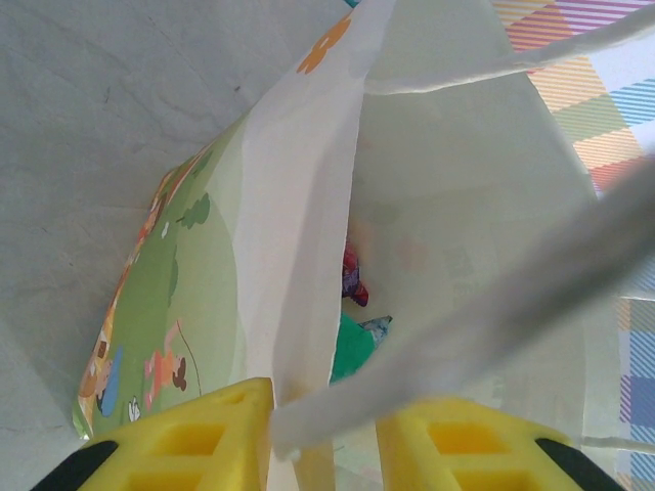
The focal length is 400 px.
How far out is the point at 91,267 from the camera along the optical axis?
28.0 centimetres

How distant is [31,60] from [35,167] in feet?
0.24

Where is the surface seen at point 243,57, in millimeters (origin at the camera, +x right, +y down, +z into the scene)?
(-74, -178, 376)

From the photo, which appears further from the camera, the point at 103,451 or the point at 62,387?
the point at 62,387

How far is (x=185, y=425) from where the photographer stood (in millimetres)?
70

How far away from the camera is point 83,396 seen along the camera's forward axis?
243 mm

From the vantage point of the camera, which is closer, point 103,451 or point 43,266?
point 103,451

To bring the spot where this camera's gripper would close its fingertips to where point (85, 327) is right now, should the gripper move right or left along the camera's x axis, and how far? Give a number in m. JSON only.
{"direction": "left", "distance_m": 0.163}

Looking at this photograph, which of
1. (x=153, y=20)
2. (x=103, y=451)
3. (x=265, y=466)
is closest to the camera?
(x=103, y=451)

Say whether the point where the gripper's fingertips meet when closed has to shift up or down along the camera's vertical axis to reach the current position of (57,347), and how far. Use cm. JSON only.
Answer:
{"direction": "down", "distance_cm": 3.1}

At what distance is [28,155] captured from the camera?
0.863 ft

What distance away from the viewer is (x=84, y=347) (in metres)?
0.27

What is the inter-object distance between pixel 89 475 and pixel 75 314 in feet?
0.84

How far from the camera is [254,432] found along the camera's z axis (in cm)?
7.0

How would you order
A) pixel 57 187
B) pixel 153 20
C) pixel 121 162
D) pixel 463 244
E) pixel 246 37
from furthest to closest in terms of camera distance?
1. pixel 246 37
2. pixel 153 20
3. pixel 121 162
4. pixel 57 187
5. pixel 463 244

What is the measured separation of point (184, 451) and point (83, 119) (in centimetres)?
29.0

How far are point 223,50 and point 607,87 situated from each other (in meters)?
0.50

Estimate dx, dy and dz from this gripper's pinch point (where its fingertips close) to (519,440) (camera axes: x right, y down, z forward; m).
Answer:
(0.030, -0.005, -0.030)

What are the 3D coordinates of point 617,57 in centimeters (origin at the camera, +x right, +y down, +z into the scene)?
(36.4, -23.3, 48.9)

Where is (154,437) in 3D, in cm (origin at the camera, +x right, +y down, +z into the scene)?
(-2.7, 3.1, 6.5)

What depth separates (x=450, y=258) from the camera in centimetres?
25.3

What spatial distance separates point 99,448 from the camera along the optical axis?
0.06 metres

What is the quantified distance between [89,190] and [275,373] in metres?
0.25

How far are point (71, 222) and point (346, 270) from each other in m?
0.19

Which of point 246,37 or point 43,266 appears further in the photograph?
point 246,37

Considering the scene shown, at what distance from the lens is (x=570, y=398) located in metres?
0.20

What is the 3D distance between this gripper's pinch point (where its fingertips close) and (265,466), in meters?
0.02
